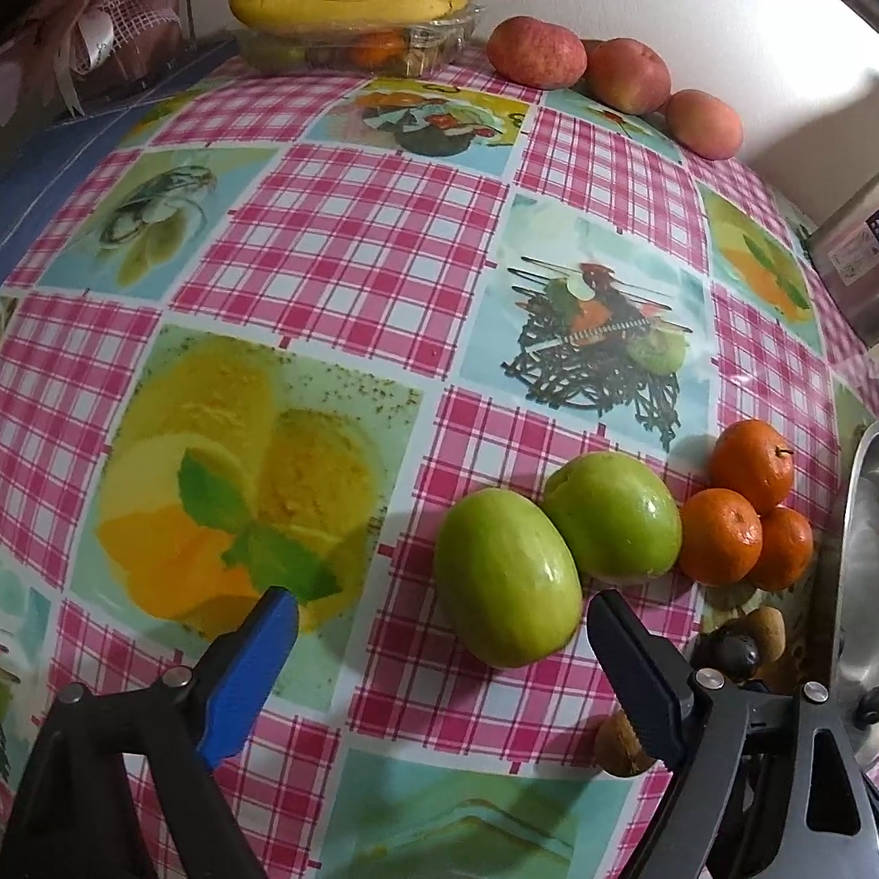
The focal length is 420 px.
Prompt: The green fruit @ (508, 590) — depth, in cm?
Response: 9.9 cm

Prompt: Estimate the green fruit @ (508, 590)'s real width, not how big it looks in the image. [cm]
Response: 3.7 cm

